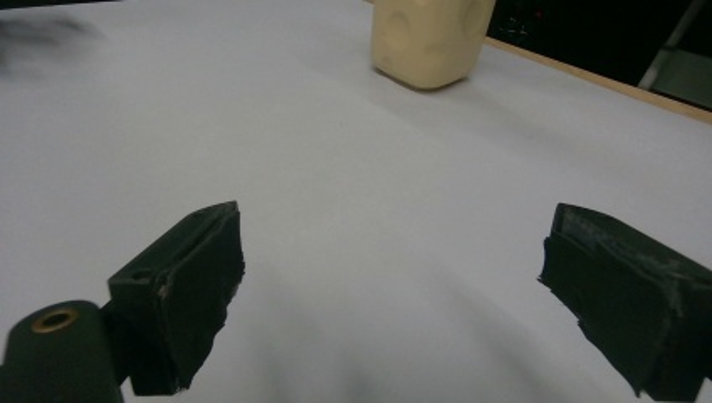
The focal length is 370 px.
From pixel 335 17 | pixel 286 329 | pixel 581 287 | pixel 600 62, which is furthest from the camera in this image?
pixel 600 62

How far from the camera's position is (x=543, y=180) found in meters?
0.243

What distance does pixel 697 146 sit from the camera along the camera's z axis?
29.3 cm

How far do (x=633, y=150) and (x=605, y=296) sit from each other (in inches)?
10.76

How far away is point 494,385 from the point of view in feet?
0.457

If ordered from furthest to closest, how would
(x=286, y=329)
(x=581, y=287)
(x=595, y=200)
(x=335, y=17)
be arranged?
1. (x=335, y=17)
2. (x=595, y=200)
3. (x=286, y=329)
4. (x=581, y=287)

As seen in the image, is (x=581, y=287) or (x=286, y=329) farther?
(x=286, y=329)

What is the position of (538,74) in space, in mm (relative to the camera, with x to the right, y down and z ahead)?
(193, -134, 384)

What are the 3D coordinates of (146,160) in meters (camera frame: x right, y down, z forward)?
(-0.131, -0.026, 0.228)

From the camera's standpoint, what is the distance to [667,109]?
0.343 m

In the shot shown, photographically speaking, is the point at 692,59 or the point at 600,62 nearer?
the point at 692,59

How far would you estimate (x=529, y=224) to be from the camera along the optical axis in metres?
0.209

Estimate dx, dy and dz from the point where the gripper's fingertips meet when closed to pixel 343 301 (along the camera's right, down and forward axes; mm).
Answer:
(-14, 38, 50)

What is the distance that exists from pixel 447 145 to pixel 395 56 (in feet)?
0.353

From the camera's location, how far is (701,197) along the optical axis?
24.1cm

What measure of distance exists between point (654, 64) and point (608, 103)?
4.720 ft

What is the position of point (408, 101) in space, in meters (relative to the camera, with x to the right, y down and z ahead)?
(0.046, -0.085, 0.314)

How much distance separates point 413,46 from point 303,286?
0.750 feet

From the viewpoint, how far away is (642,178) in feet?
0.831

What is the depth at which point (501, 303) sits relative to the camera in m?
0.168

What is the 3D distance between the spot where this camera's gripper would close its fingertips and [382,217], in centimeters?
9.3

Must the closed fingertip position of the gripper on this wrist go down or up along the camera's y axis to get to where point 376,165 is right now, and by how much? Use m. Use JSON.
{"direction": "up", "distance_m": 0.030}

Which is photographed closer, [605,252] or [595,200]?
[605,252]

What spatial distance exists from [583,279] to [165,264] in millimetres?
86

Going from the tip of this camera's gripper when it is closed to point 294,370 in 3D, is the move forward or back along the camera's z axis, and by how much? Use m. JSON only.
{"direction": "forward", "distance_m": 0.026}

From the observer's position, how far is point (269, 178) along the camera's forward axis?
0.223m
